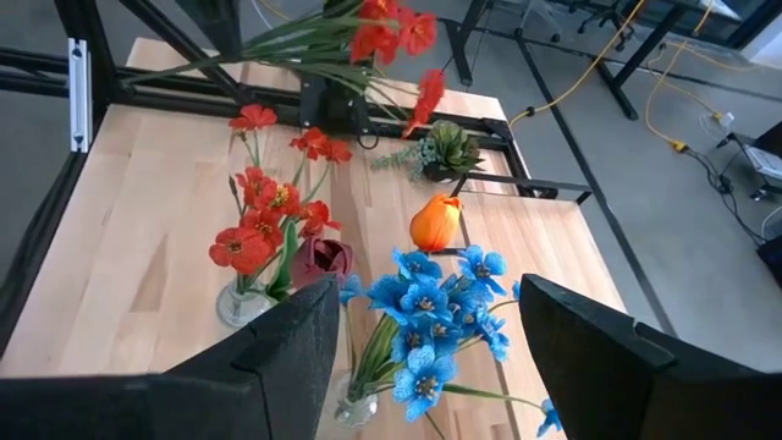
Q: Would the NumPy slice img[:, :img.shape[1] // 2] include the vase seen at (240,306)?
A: yes
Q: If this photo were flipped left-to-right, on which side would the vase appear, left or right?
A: right
